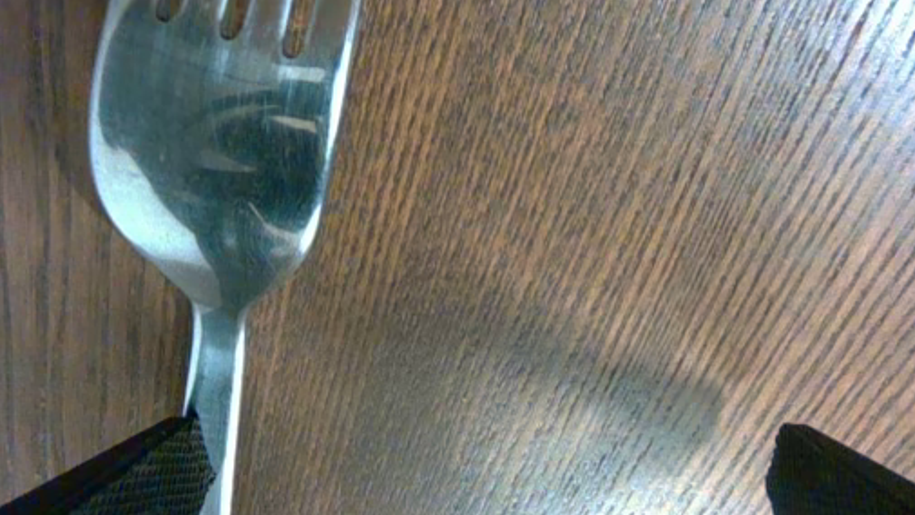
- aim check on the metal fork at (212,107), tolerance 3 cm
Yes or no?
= No
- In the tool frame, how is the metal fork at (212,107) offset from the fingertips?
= 3.6 cm to the left; 5.4 cm up; 0.7 cm forward
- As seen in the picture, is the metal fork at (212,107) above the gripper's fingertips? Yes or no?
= Yes
